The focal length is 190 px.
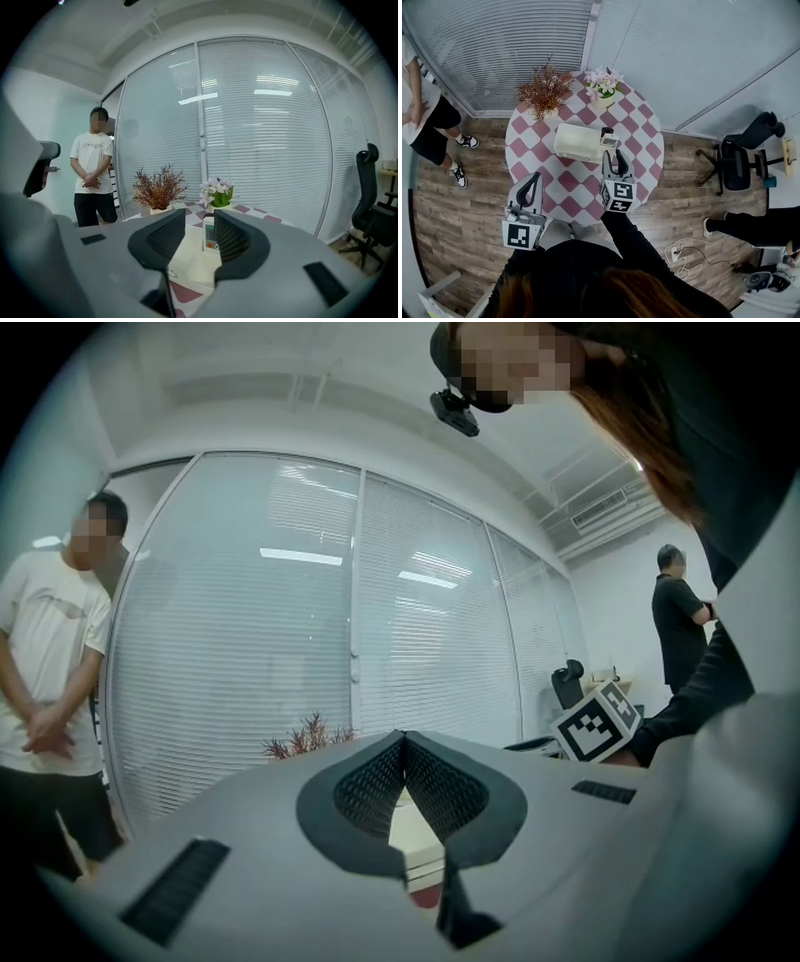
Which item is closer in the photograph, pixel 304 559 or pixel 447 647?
pixel 304 559

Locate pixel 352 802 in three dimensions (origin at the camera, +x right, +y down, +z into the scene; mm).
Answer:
(-19, 64, 61)

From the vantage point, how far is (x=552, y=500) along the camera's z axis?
196.0 cm

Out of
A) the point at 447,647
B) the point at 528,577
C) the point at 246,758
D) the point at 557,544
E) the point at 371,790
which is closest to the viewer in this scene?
the point at 371,790

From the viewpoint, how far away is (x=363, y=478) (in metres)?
0.93

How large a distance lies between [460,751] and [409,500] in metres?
1.38

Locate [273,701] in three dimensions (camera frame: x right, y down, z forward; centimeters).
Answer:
(-44.5, 20.9, 56.3)

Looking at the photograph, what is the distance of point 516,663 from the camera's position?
45.85 inches

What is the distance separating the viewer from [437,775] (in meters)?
0.07

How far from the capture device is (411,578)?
920mm

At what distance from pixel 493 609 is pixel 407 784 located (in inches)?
49.98

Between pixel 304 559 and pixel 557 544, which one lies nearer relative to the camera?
pixel 304 559

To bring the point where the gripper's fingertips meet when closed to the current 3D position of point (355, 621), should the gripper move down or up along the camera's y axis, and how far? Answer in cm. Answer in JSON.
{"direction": "up", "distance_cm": 13.3}

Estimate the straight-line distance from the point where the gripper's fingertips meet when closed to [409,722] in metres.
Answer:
0.71

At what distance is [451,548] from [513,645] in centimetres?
77.1

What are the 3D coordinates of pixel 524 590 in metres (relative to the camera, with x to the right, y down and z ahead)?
(1.071, -0.436, 1.454)

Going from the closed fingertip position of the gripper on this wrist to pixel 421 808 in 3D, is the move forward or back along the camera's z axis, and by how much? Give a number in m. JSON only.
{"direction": "back", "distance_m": 0.029}

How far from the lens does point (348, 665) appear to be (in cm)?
70.9

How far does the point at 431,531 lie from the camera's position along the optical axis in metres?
1.08

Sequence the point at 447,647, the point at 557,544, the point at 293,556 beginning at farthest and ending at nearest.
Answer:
the point at 557,544, the point at 447,647, the point at 293,556

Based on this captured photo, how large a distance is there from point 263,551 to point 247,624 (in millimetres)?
311

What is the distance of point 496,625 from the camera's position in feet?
3.79

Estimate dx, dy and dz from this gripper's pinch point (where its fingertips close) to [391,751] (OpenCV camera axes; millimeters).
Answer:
(-13, 4, -20)

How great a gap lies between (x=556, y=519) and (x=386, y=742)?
156.37 inches

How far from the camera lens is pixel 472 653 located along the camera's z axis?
39.25 inches

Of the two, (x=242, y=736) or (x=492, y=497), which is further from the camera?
(x=492, y=497)

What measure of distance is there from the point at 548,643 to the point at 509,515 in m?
1.53
